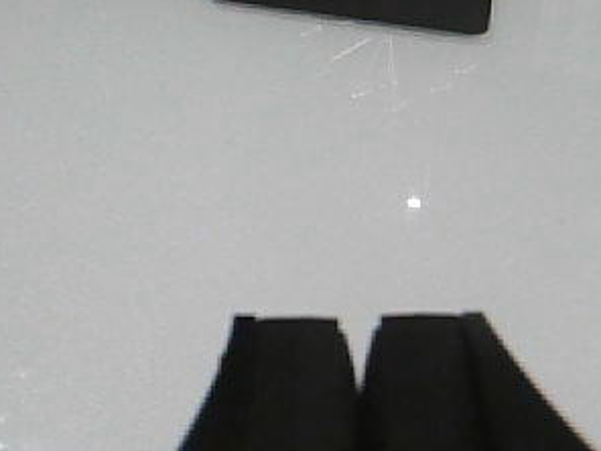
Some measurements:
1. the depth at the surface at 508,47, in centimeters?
54.4 centimeters
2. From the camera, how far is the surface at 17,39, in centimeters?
52.0 centimeters
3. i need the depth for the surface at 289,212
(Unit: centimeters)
41.3 centimeters
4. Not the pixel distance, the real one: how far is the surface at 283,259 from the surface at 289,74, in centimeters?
14.9 centimeters
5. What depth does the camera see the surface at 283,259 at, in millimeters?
389 millimeters
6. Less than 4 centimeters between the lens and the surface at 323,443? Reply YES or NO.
NO
